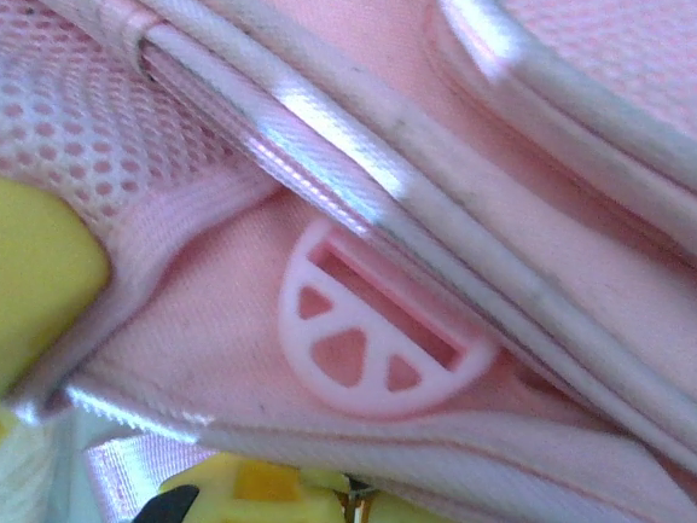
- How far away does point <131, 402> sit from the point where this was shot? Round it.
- 3 in.
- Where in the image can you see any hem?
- <326, 441>
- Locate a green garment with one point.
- Green garment not found.
